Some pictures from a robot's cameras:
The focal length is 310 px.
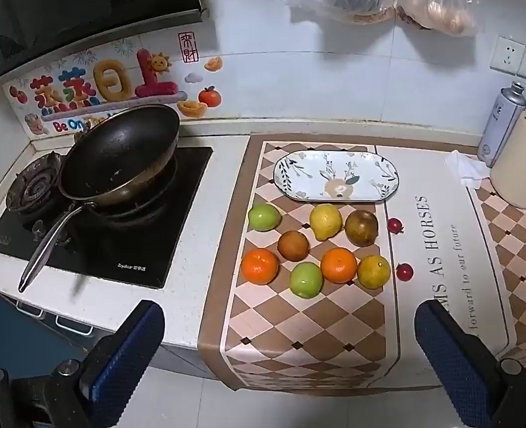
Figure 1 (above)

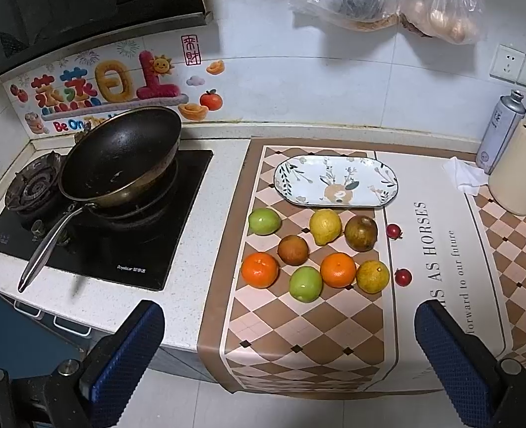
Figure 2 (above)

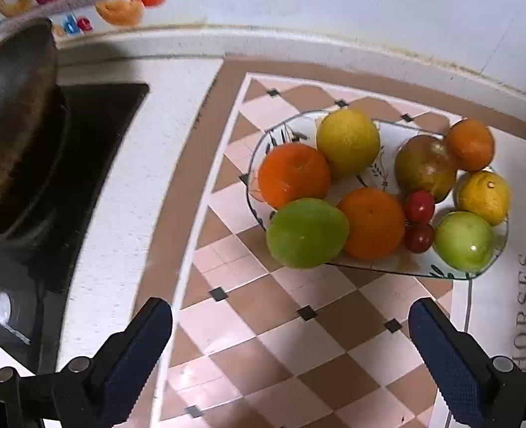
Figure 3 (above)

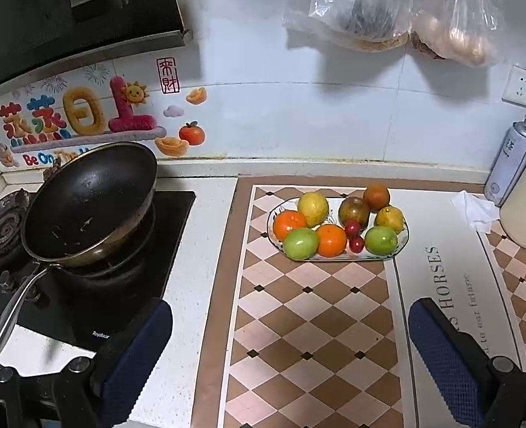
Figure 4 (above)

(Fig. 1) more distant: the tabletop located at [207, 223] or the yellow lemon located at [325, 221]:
The tabletop.
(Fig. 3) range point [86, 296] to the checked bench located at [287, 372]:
0.219 m.
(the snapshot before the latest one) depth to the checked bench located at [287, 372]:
0.243 m.
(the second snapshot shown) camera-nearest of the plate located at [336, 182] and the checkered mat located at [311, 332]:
The checkered mat.
